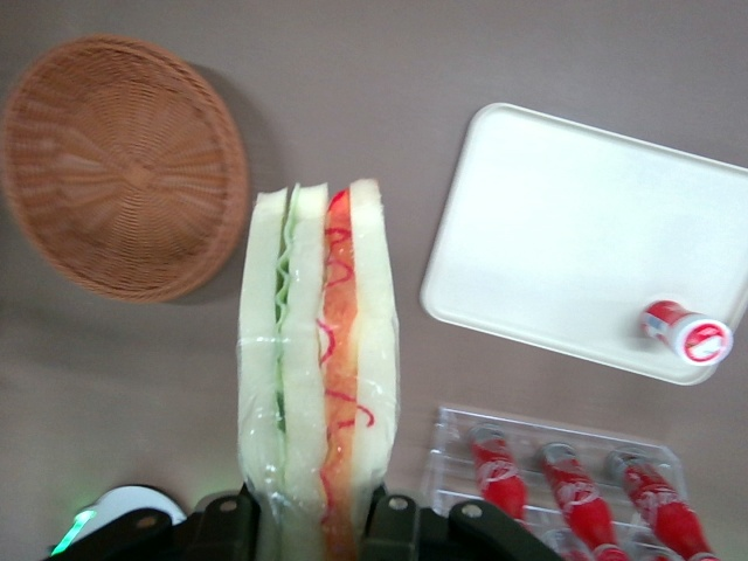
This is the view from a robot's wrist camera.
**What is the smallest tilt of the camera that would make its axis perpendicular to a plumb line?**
About 77 deg.

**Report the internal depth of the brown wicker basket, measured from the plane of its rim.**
About 0.037 m.

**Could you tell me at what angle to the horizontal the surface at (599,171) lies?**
About 0 deg.

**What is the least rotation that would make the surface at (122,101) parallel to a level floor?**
About 11 deg.

